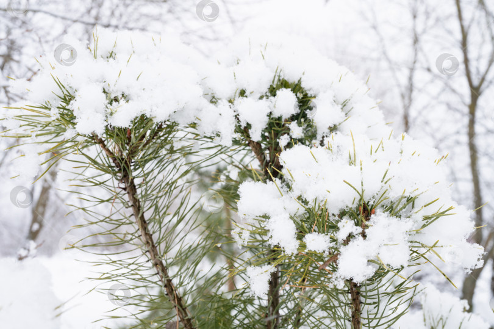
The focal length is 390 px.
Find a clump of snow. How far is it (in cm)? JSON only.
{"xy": [375, 248], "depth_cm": 30.3}
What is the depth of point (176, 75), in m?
0.39
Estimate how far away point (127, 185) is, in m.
0.42
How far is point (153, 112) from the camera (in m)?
0.36
